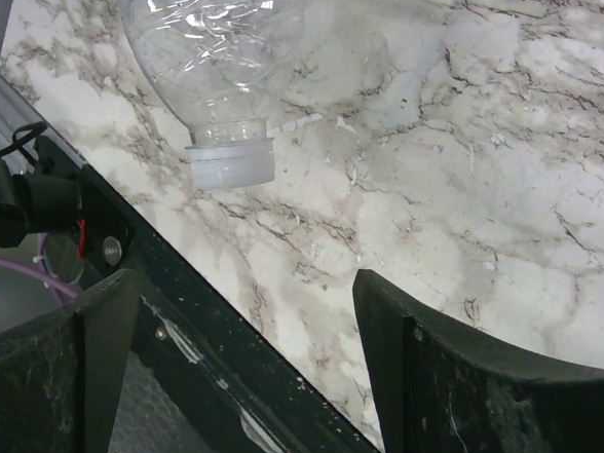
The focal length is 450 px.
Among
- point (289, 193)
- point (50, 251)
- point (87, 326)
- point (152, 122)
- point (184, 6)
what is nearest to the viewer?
point (87, 326)

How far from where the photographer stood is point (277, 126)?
1.116 feet

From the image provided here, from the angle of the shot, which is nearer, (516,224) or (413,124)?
(516,224)

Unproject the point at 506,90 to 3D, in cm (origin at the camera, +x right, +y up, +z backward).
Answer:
(11.5, 7.7, -26.1)

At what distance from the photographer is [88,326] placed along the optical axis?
9.9 centimetres

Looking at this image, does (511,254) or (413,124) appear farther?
(413,124)

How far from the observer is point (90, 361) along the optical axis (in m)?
0.102

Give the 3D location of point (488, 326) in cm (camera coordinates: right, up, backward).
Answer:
(11.0, -6.0, -27.6)

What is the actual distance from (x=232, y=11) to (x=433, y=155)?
0.181 meters

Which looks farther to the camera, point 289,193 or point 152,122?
point 152,122

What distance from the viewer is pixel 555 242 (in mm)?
255

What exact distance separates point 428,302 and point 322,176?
0.113m

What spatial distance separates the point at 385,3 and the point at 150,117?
0.235m

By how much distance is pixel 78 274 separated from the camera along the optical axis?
0.487m

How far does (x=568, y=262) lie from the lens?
0.253 metres

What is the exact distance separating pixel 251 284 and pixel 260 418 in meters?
0.113

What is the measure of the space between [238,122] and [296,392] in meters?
0.260

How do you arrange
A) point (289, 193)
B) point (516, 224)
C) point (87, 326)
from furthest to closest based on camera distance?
point (289, 193)
point (516, 224)
point (87, 326)

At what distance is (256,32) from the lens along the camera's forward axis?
14.1 centimetres

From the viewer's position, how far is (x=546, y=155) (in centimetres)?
25.4

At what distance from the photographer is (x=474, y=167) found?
0.273m

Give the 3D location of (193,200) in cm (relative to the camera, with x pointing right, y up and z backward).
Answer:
(-9.7, 2.3, -39.0)

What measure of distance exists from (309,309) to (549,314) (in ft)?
0.506
